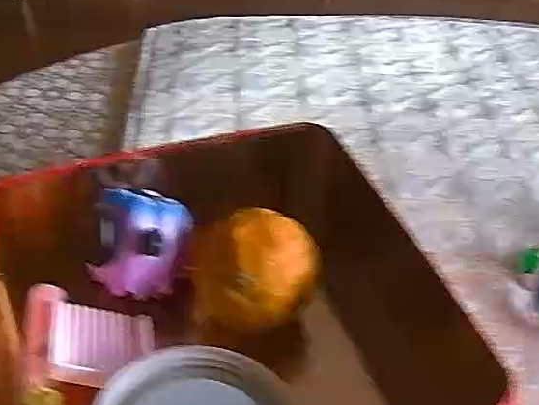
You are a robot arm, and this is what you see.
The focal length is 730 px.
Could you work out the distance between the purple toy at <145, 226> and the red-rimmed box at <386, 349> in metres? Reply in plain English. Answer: Around 0.120 m, point to point.
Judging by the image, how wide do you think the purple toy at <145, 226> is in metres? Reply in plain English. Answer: It's about 0.035 m across.
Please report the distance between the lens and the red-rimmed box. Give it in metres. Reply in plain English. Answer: Somewhere near 0.327 m.
